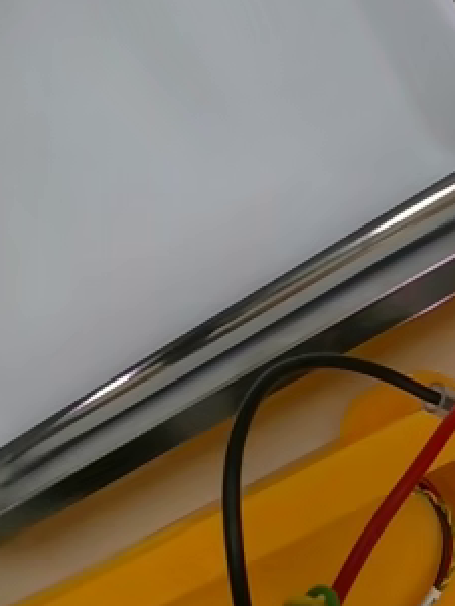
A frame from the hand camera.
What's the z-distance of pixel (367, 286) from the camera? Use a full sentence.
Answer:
The photo places pixel (367, 286) at a depth of 23.7 centimetres.
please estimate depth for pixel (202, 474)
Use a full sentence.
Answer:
The camera sees pixel (202, 474) at a depth of 27.4 centimetres.
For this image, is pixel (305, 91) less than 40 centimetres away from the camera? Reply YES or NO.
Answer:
YES.
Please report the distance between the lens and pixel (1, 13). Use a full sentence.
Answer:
Pixel (1, 13) is at a depth of 25.5 centimetres.
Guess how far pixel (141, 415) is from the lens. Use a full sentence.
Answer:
In this image, the depth of pixel (141, 415) is roughly 25.1 centimetres.
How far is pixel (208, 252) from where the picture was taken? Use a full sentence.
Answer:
Pixel (208, 252) appears at a camera distance of 25.9 centimetres.
